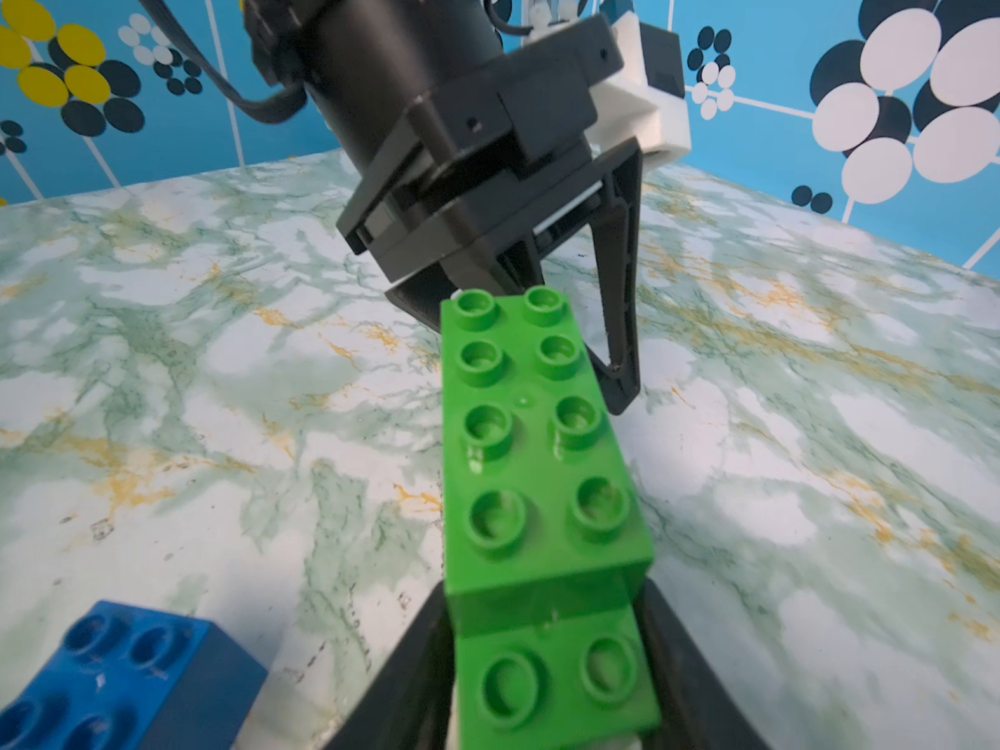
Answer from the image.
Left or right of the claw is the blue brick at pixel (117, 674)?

Left, no doubt.

